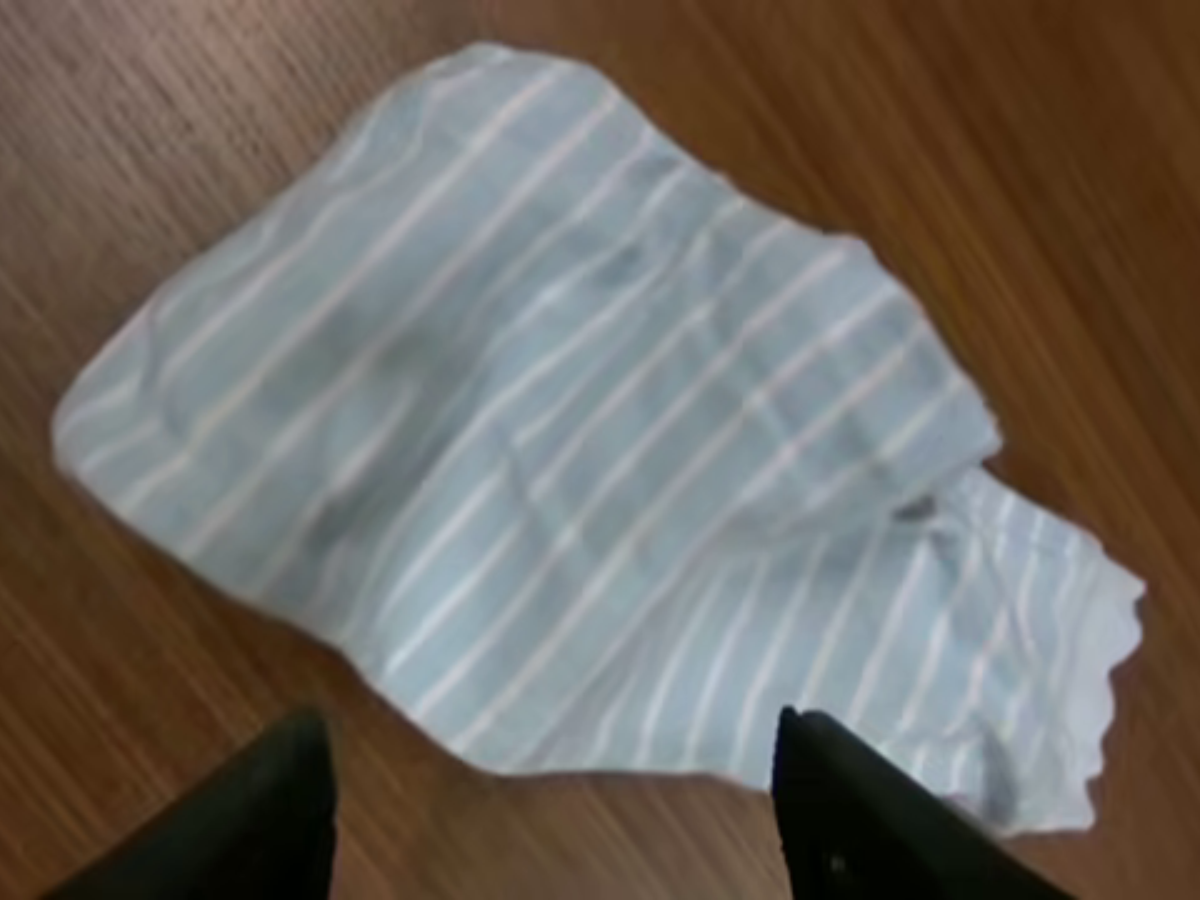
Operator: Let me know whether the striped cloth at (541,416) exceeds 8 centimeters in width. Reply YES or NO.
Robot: YES
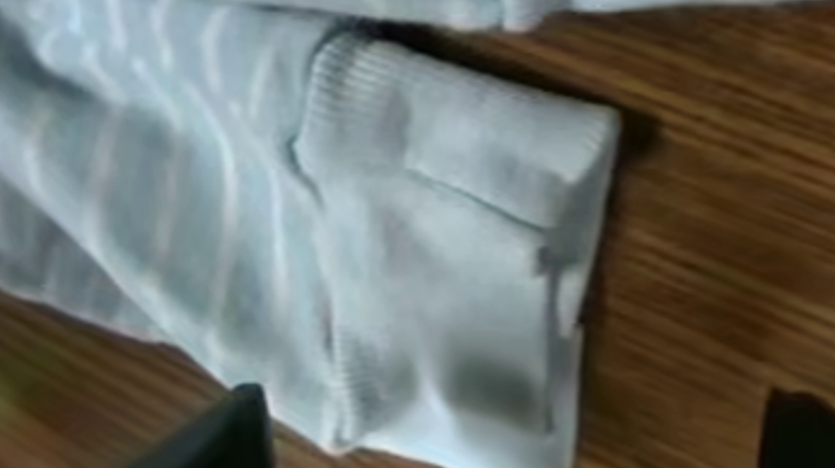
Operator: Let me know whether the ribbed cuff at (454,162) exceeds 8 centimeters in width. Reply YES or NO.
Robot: NO
